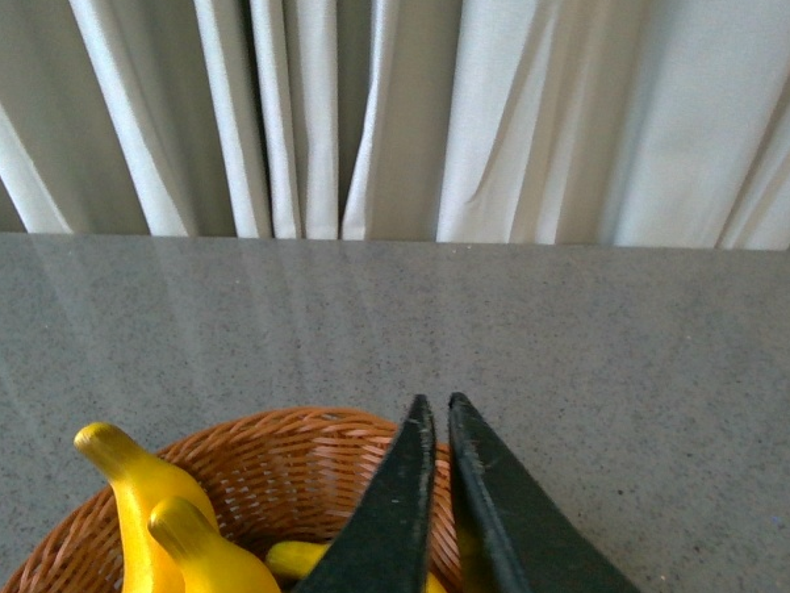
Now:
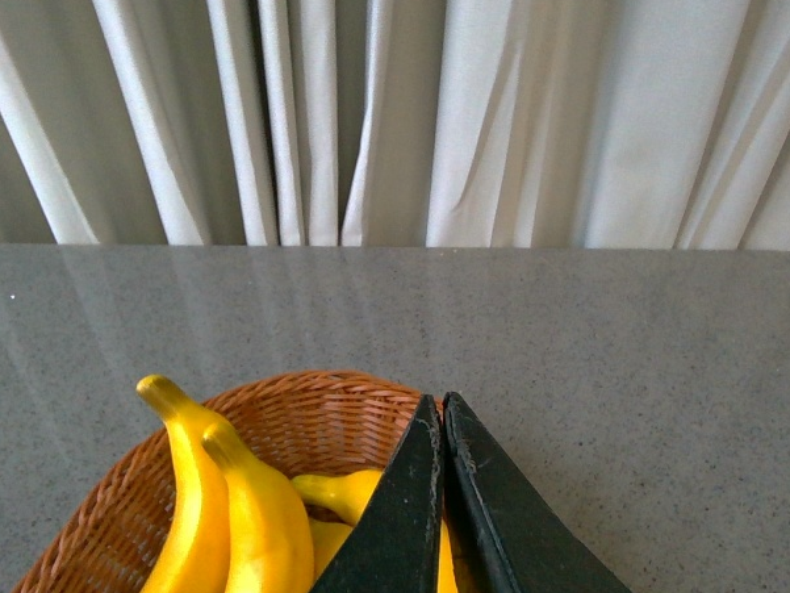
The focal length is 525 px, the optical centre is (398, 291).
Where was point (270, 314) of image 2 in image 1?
[258, 321]
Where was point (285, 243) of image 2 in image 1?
[279, 236]
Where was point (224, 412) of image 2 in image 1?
[189, 462]
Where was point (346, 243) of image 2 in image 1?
[347, 237]
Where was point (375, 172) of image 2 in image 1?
[380, 158]
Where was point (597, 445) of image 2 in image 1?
[640, 493]
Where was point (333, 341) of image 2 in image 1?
[329, 354]
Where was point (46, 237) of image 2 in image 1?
[14, 223]
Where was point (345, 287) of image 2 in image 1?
[344, 289]
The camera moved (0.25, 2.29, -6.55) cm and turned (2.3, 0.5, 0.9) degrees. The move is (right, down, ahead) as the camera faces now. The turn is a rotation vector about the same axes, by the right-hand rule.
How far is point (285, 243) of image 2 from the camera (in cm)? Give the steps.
Match in image 1: (279, 236)
Lens distortion: small
With the camera's turn undone = (279, 236) rotated by (-2.3, -0.5, -0.9) degrees = (274, 259)
Shift in y = 259 - 243 = 16 px
Pixels from centre = 259 - 291 = -32 px
Depth = (focal length · move down - pixels from centre · move ahead) / shift = (525 · 2.29 - (-32) · (-6.55)) / 16 = (1202.25 - 209.6) / 16 = 992.65 / 16 = 62.0 cm
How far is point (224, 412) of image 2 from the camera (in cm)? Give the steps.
Match in image 1: (189, 462)
Lens distortion: small
With the camera's turn undone = (189, 462) rotated by (-2.3, -0.5, -0.9) degrees = (184, 490)
Shift in y = 490 - 412 = 78 px
Pixels from centre = 490 - 291 = 199 px
Depth = (focal length · move down - pixels from centre · move ahead) / shift = (525 · 2.29 - 199 · (-6.55)) / 78 = (1202.25 - (-1303.45)) / 78 = 2505.7 / 78 = 32.1 cm
